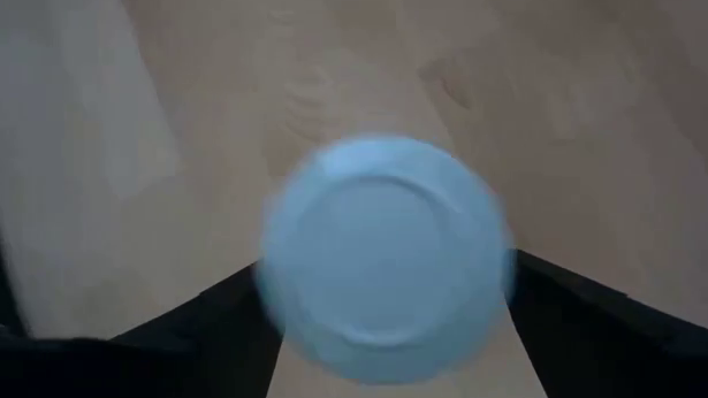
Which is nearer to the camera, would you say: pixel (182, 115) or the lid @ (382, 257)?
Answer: The lid @ (382, 257).
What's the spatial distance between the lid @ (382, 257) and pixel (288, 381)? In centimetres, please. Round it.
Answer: 13 cm.
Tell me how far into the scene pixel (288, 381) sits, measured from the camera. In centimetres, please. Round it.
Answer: 18 cm.
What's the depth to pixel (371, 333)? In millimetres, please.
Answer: 80 mm.
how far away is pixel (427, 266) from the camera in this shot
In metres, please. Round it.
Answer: 0.08 m.
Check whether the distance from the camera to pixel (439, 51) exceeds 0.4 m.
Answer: No.
